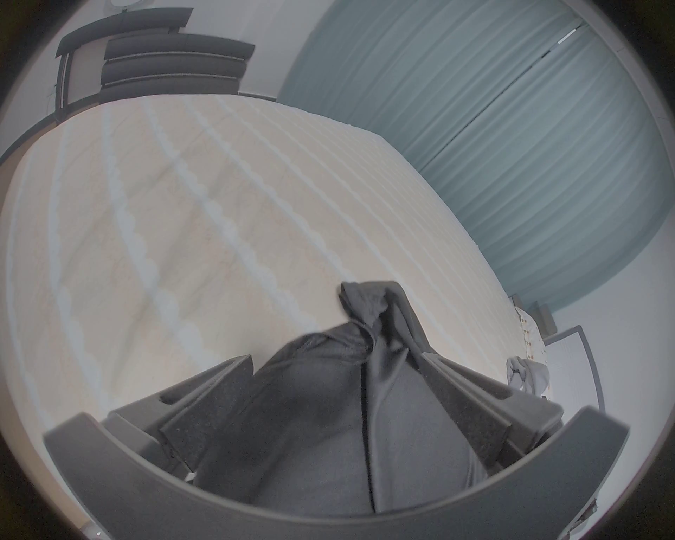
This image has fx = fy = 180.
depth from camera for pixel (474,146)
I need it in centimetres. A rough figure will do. 89 cm
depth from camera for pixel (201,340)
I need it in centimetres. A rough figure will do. 10 cm
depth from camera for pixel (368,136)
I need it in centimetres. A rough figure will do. 75 cm
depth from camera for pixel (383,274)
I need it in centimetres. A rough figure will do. 24 cm
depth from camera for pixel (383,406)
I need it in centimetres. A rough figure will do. 14 cm
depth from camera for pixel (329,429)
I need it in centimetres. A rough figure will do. 11 cm
